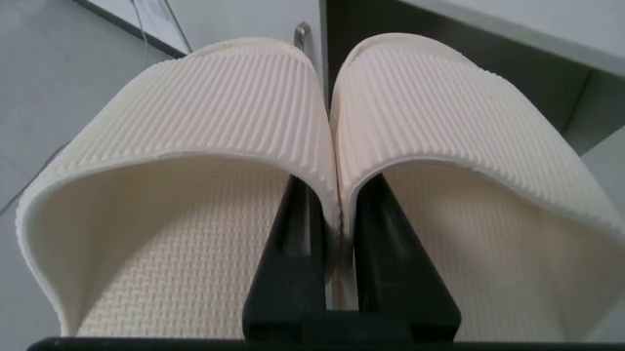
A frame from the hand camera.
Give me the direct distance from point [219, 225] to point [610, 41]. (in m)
0.300 metres.

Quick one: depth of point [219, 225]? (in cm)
15.3 centimetres.

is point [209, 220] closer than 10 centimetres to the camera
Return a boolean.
False

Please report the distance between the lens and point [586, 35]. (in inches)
9.2 inches.

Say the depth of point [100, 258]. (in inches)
5.2 inches.

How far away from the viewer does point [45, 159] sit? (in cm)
128.6 centimetres.

